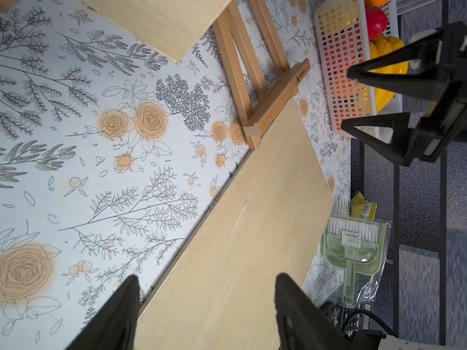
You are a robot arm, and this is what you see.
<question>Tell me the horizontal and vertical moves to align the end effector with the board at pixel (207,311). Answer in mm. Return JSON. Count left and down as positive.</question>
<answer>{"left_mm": -3, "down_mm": 229}</answer>
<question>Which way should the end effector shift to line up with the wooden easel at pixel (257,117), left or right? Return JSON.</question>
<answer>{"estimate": "right"}</answer>
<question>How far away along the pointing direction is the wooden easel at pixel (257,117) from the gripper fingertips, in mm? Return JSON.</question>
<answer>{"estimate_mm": 255}</answer>
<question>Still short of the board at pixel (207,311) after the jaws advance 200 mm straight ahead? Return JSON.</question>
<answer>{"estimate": false}</answer>
